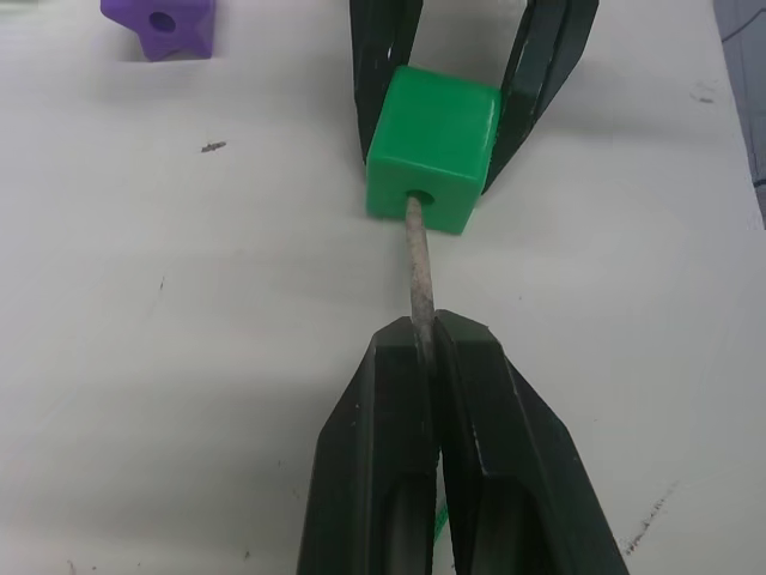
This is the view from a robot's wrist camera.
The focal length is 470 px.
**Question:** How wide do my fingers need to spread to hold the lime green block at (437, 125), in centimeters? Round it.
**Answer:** 3 centimeters

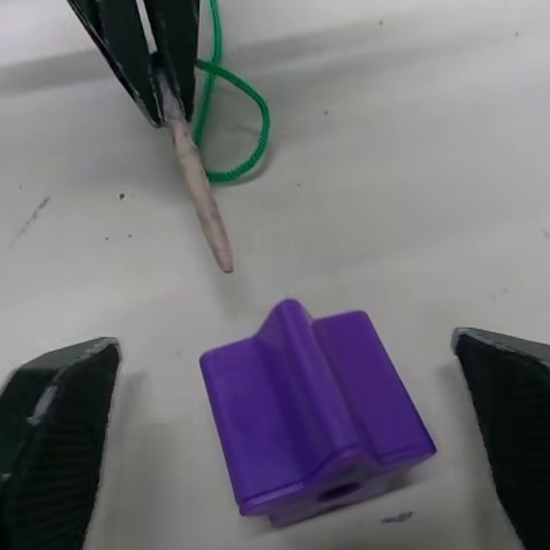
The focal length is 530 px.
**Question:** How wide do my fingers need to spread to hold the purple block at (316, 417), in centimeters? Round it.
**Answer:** 3 centimeters

